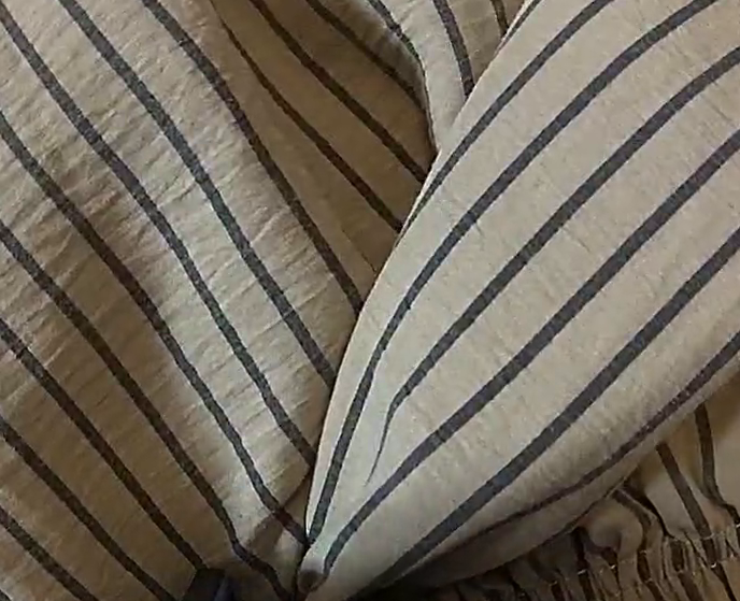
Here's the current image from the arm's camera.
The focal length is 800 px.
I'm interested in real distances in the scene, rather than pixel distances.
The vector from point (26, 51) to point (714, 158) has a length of 0.12 m.
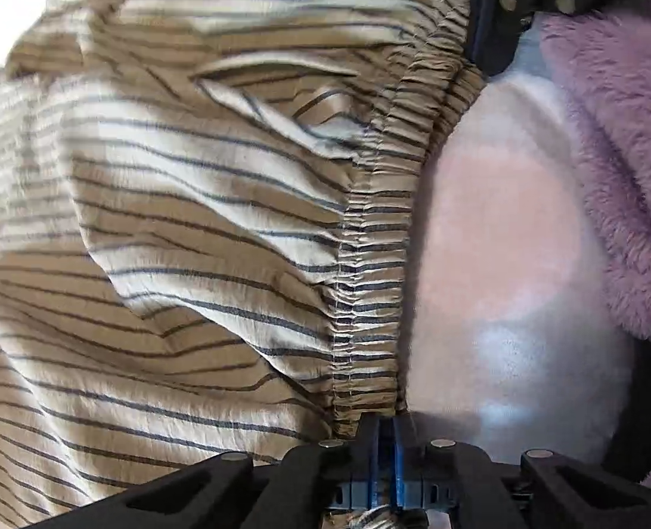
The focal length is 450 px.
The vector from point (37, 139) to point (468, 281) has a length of 0.28 m.
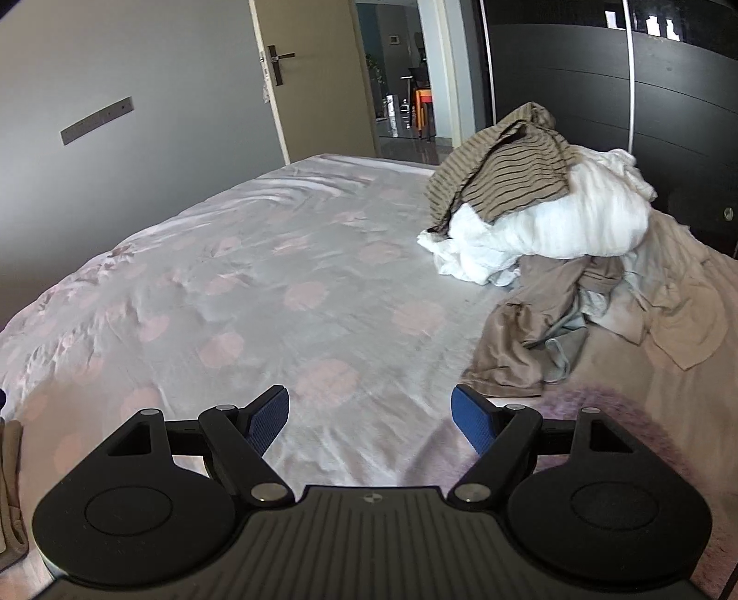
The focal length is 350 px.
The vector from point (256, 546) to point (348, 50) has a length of 2.41 m.
